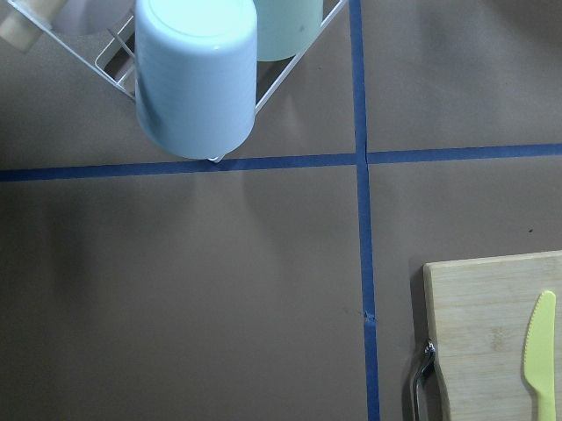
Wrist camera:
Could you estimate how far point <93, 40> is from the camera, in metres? ~0.345 m
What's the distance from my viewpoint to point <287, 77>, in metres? ~0.341 m
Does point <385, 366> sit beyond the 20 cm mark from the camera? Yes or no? yes
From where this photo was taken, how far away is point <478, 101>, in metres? ~0.337 m
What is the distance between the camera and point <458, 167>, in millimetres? ~336 mm
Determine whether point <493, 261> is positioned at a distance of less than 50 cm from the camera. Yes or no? yes
